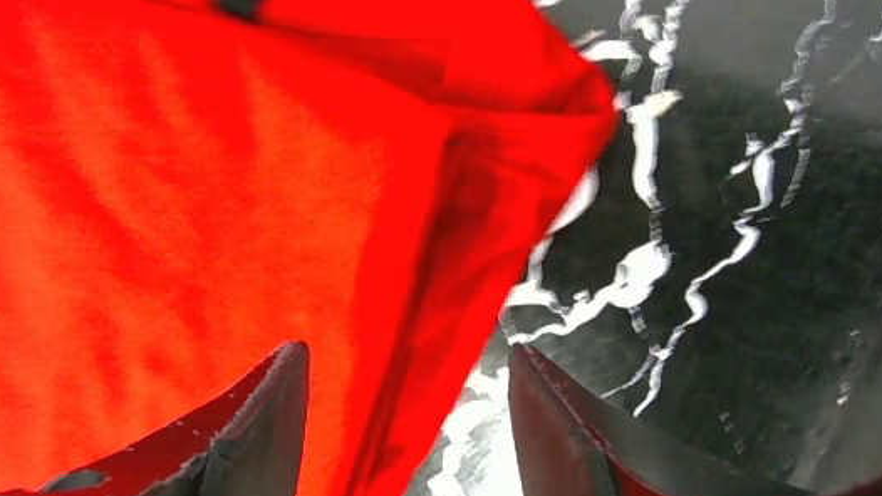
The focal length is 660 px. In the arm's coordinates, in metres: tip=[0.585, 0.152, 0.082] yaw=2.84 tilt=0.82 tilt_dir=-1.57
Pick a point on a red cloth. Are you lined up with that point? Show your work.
Red cloth: at (136, 186)
Where the gripper would land, going straight down: (465, 318)
Offset right in the image ~ -0.110 m
Offset up in the image ~ 0.042 m
Image right, in the arm's axes = (cos(yaw), sin(yaw)) = (cos(2.84), sin(2.84)) = (-0.955, 0.297)
Image up, in the arm's axes = (-sin(yaw), cos(yaw)) = (-0.297, -0.955)
Move = offset right * image right + offset up * image up = -0.110 * (-0.955, 0.297) + 0.042 * (-0.297, -0.955) = (0.093, -0.073) m
New position = tip + move = (0.585, 0.152) + (0.093, -0.073) = (0.678, 0.079) m
Distance to move = sqrt(0.093**2 + (-0.073)**2) = 0.118 m
Lined up (within 0.02 m)? 0.118 >= 0.02, so no
